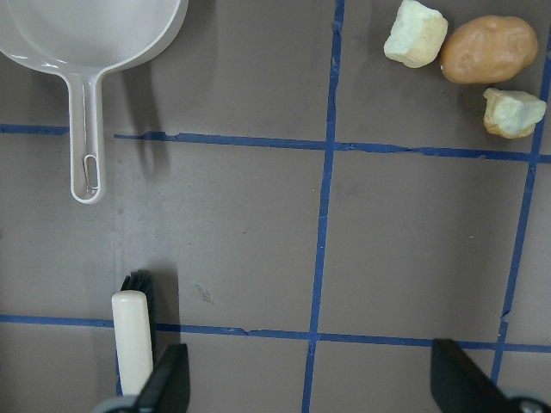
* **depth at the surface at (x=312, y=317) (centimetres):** 50.1
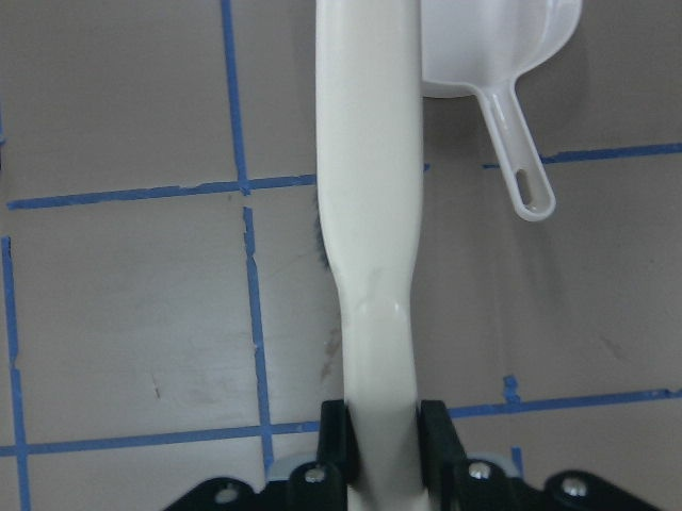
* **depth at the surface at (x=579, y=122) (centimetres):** 49.0
